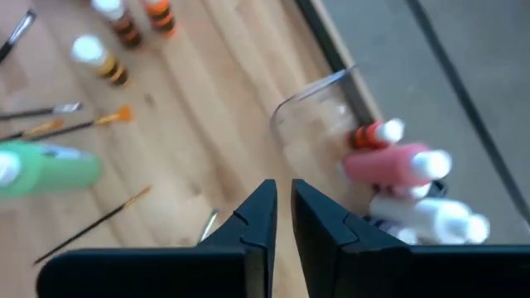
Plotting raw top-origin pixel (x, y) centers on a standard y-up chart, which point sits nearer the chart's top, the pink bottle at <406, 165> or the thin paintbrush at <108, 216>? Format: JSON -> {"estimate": "the thin paintbrush"}
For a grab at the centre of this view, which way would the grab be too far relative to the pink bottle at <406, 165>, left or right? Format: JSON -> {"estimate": "left"}
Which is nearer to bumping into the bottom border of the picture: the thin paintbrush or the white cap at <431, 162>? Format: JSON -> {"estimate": "the thin paintbrush"}
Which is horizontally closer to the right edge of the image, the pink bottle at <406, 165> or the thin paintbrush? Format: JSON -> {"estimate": "the pink bottle"}
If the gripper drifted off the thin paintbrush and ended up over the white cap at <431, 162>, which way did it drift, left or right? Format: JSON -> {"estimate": "right"}
